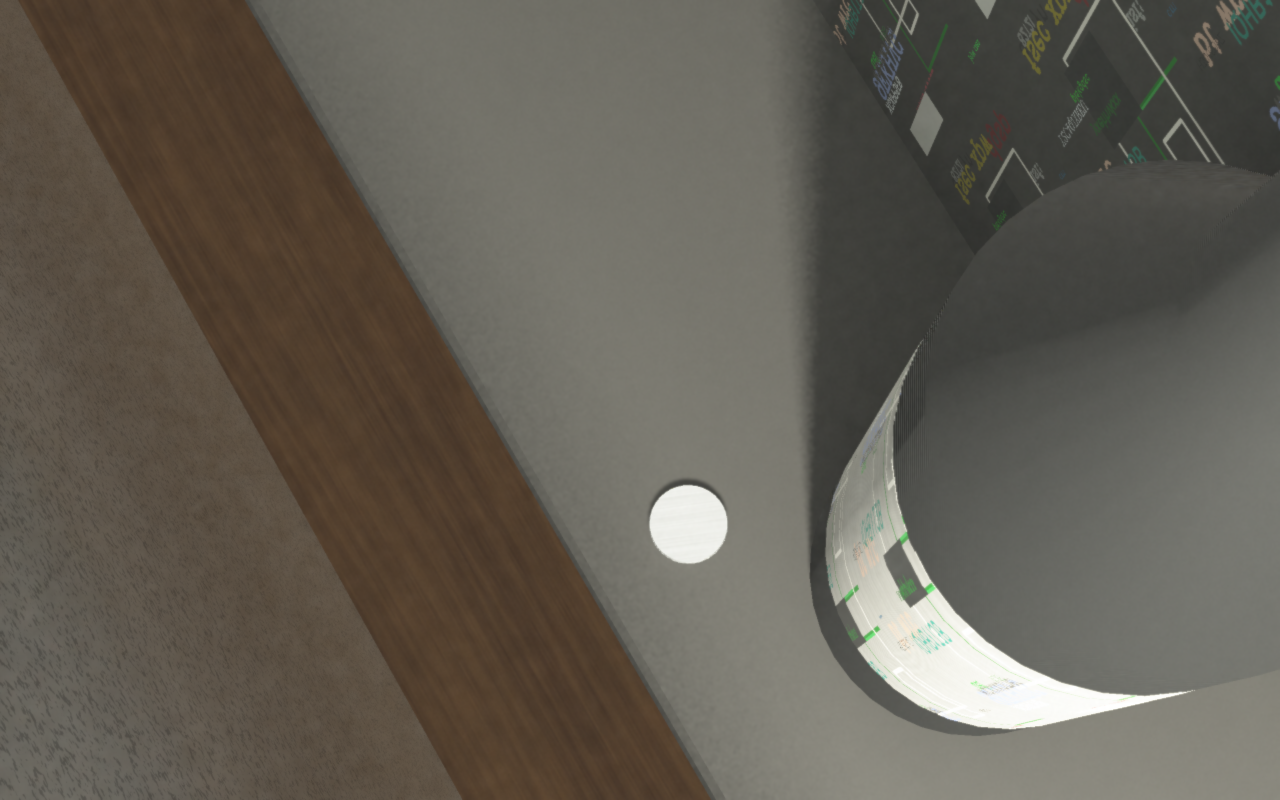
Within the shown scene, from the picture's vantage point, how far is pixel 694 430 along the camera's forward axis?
1.511 ft

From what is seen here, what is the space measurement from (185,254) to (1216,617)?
3.377 feet

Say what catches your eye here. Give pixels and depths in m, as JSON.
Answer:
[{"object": "coin", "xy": [688, 524], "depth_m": 0.453}]

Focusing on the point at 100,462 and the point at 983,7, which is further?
the point at 100,462

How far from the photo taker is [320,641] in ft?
2.830

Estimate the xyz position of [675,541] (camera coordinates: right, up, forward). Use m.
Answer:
(0.008, -0.034, 0.453)

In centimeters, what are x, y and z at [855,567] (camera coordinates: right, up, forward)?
(4.2, -3.2, 36.8)

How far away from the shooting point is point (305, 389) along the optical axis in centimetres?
118.6

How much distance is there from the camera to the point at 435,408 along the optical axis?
3.882 ft

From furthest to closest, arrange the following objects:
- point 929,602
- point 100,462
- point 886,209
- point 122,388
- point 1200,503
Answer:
point 122,388
point 100,462
point 886,209
point 929,602
point 1200,503

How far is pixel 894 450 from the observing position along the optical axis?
30.4cm

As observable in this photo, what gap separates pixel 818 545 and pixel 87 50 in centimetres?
93.1

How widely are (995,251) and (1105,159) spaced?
0.105 metres

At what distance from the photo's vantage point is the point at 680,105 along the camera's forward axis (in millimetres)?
478

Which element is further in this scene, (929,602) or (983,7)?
(983,7)

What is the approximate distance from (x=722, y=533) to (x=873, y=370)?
0.181 feet

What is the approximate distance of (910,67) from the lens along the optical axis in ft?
1.449

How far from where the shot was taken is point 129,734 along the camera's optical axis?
0.404 m
